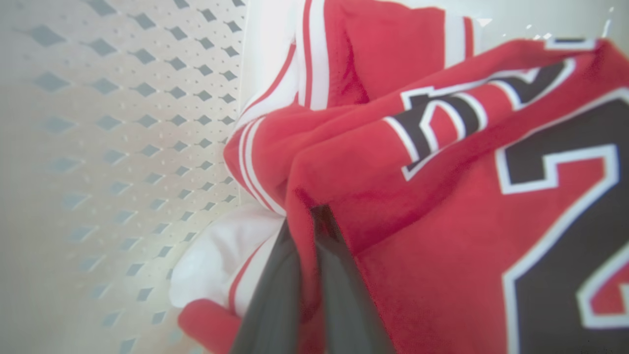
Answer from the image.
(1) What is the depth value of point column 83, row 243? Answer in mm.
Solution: 98 mm
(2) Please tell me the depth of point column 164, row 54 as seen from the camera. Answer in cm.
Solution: 11.9 cm
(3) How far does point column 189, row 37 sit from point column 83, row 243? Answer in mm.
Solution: 116 mm
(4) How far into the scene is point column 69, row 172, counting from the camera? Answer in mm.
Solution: 90 mm
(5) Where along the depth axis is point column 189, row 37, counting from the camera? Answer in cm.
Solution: 12.9 cm
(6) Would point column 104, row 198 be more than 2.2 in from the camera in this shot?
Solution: yes
